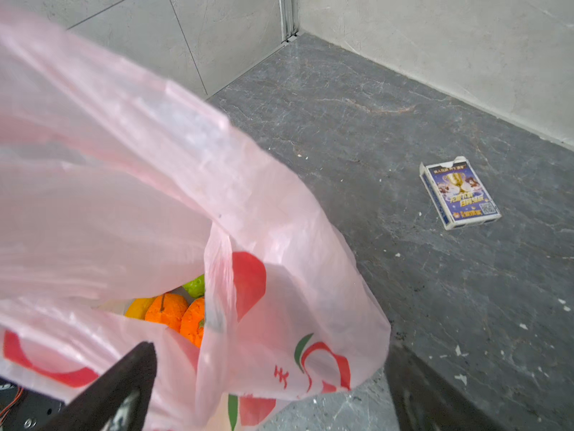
Check whether the width of the small box is under 140 millimeters.
[A] No
[B] Yes
B
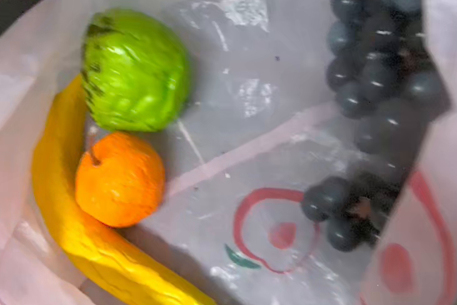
Check whether the width of the orange located at x=120, y=170 is under 80 millimeters.
[A] Yes
[B] No
A
